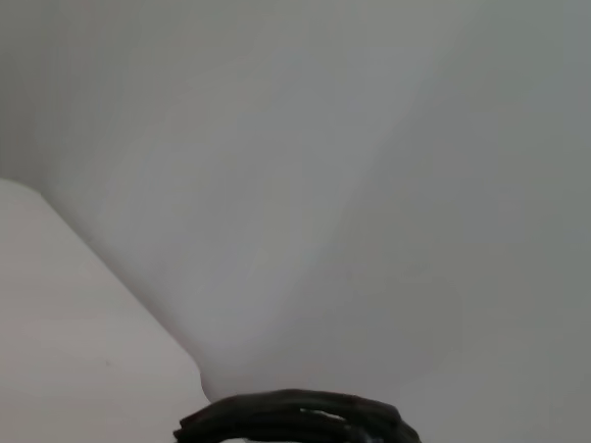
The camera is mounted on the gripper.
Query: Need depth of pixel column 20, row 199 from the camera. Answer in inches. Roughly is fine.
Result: 29 inches.
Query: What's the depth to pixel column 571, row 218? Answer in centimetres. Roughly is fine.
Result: 41 centimetres.
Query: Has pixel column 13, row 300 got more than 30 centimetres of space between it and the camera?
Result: Yes.
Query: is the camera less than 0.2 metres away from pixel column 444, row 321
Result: No.
